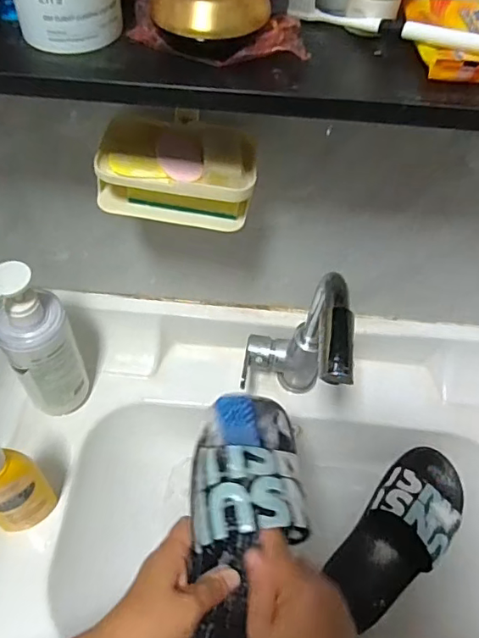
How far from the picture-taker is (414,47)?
36.2 centimetres

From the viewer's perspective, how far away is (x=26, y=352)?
54.4 centimetres

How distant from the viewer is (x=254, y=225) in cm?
59.3

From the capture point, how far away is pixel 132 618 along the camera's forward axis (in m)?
0.38

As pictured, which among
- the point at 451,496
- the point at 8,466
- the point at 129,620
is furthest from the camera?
the point at 451,496

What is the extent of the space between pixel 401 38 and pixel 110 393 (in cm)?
54.3

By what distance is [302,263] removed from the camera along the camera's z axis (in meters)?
0.63

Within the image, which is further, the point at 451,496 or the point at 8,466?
the point at 451,496

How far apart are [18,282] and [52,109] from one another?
187 mm

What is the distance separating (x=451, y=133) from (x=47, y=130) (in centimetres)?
40.7

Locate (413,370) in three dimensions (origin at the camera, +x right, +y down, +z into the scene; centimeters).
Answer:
(23.1, 6.9, 72.1)

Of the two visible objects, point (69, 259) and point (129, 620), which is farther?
point (69, 259)

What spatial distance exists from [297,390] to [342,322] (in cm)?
28.5

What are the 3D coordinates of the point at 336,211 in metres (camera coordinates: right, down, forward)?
(0.104, -0.118, 0.576)

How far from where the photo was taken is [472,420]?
0.71m

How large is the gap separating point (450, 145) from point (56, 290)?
1.633 feet

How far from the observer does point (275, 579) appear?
0.39m

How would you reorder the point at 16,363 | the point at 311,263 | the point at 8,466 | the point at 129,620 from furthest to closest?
the point at 311,263
the point at 16,363
the point at 8,466
the point at 129,620

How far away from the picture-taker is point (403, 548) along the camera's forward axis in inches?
25.69

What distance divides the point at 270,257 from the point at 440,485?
1.223ft

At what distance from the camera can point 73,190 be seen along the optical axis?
1.917ft

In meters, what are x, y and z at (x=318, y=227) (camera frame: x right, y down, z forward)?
(0.087, -0.103, 0.592)

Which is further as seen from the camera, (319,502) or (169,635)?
(319,502)
